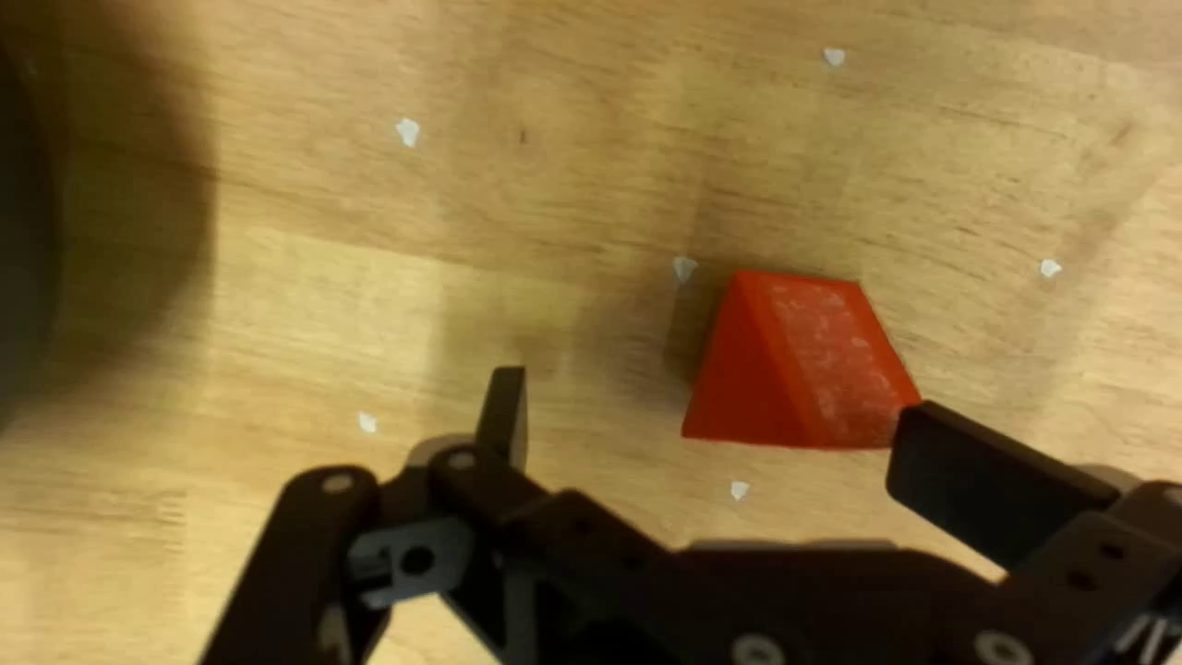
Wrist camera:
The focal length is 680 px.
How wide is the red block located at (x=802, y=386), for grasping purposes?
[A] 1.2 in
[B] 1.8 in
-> B
